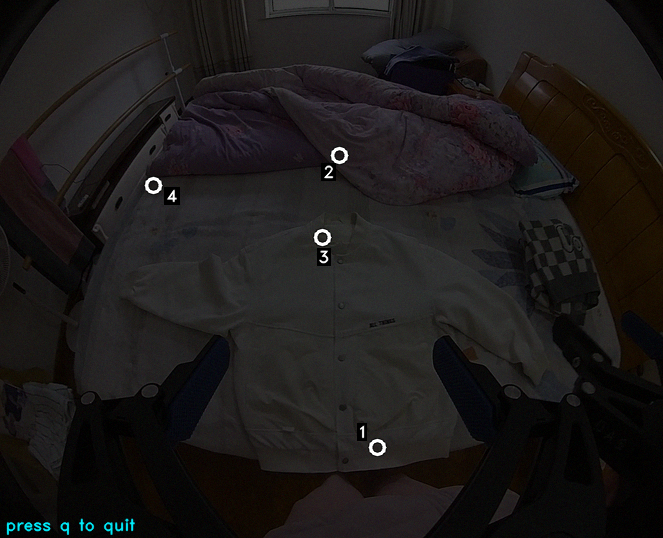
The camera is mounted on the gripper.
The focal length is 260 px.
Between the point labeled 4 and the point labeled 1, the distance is 118.7 centimetres.
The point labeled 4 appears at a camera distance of 83.0 centimetres.
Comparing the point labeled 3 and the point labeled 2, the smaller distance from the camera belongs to the point labeled 3.
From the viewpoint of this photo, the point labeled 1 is 44.1 centimetres away.
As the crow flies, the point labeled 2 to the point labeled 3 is 32.6 centimetres.
